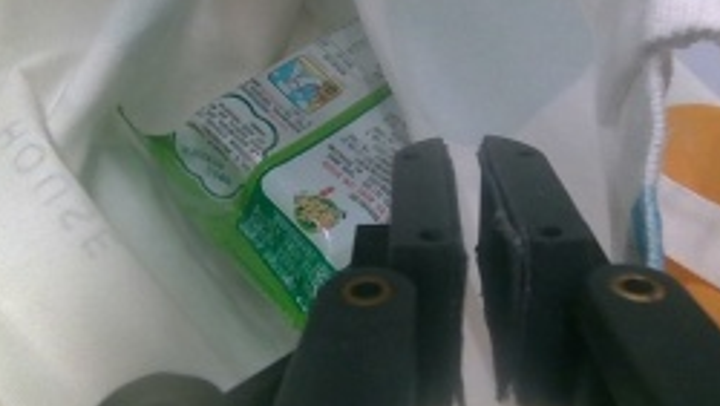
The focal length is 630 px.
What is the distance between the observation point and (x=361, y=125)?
0.804ft

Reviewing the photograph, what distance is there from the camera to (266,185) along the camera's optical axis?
23.0 centimetres

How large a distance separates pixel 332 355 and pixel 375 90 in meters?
0.204

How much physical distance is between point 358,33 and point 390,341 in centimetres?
22.7

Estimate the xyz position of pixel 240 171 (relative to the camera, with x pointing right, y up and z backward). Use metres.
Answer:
(-0.044, 0.012, -0.238)

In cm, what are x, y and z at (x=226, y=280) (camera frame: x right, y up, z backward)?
(-4.9, -2.8, -24.1)

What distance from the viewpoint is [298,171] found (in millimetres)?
232

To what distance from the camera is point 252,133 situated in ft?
0.800

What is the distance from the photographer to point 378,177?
0.752 ft

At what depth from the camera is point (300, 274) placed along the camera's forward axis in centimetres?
22.0

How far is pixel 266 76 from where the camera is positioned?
0.259m

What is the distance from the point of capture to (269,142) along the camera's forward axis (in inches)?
9.51

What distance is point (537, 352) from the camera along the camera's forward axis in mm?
74

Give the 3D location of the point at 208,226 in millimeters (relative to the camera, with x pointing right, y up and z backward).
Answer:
(-56, -8, -243)

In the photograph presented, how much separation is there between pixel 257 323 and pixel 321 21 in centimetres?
14.3
